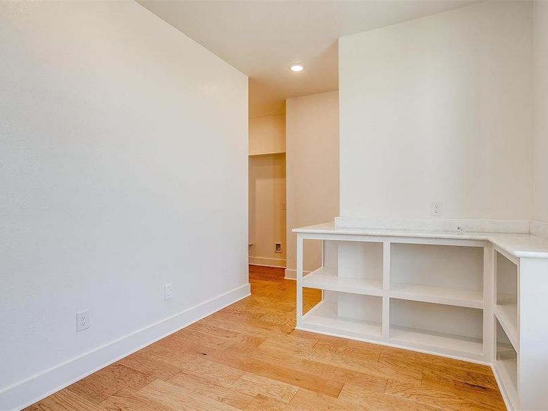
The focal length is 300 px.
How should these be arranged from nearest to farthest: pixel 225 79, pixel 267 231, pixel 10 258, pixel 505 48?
pixel 10 258 → pixel 505 48 → pixel 225 79 → pixel 267 231

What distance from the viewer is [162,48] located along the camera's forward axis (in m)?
2.42

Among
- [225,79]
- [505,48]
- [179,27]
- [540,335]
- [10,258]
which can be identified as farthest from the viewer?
[225,79]

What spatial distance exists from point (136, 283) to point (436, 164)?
2.39 metres

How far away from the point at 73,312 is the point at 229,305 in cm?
150

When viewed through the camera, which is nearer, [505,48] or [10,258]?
[10,258]

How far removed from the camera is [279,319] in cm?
269

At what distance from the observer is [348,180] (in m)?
2.62

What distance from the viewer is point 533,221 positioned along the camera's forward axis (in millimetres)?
1968

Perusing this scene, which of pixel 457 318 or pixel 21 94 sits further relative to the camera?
pixel 457 318

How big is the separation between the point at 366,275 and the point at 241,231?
57.2 inches

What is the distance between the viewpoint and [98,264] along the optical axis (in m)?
1.96

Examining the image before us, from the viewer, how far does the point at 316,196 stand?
163 inches

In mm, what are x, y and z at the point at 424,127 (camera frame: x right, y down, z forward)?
(1175, -612, 2328)

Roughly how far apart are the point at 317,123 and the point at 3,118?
3262 millimetres

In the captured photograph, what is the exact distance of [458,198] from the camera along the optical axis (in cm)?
222

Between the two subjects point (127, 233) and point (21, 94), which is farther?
point (127, 233)

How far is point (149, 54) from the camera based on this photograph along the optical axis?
2308 millimetres

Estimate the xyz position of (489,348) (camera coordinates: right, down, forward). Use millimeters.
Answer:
(1363, 903, 1871)

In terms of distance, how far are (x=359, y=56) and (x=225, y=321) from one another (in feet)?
8.43

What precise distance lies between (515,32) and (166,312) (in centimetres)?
328

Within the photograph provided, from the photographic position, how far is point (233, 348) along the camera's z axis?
7.08 feet

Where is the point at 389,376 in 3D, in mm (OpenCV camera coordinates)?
(683, 1010, 1770)
